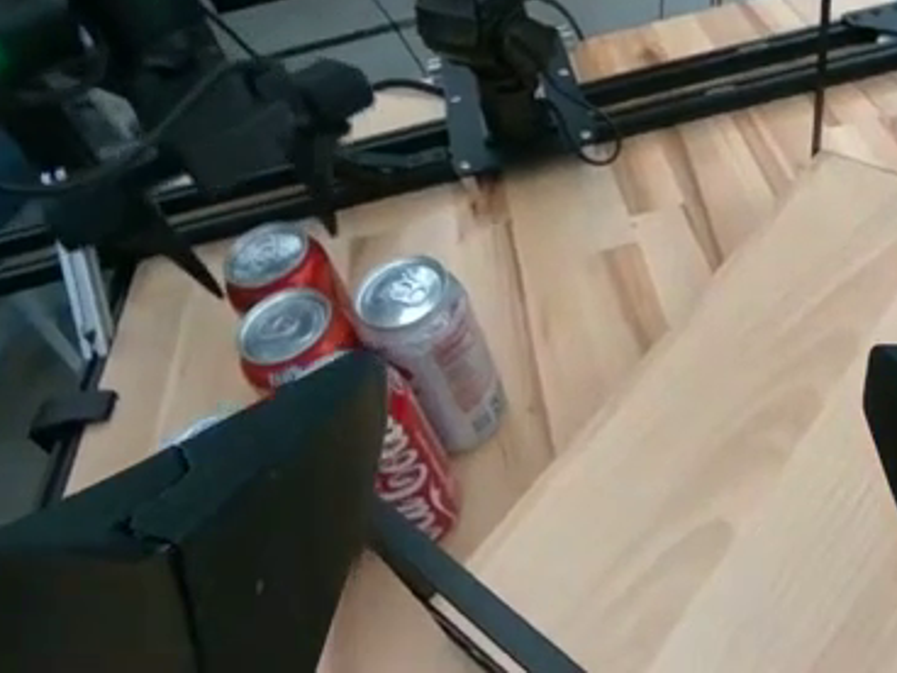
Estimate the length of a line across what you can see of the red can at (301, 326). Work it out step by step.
Actual size ~ 5.9 cm
Edge pixels: (239, 360), (338, 308)
Size in the image = sqrt((338 - 239)**2 + (360 - 308)**2) = 112 px
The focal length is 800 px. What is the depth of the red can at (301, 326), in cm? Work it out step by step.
Depth = focal length * actual size / size in the image = 800 * 5.9 / 112 = 42.1 cm
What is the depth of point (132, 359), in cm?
61.7
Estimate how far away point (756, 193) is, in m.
0.626
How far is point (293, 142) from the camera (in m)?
0.459
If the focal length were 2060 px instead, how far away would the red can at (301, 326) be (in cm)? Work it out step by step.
Depth = focal length * actual size / size in the image = 2060 * 5.9 / 112 = 108.5 cm
